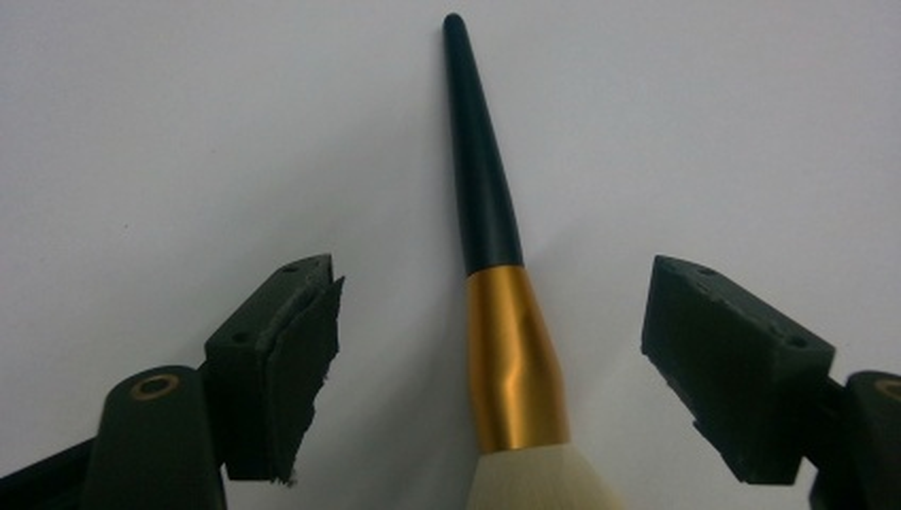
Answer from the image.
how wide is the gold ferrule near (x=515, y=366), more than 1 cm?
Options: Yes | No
Yes
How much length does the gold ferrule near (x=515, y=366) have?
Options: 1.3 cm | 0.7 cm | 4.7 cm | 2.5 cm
4.7 cm
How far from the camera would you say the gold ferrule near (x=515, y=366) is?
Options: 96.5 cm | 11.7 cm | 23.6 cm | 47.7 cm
11.7 cm
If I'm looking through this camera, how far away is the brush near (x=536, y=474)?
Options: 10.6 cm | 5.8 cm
10.6 cm
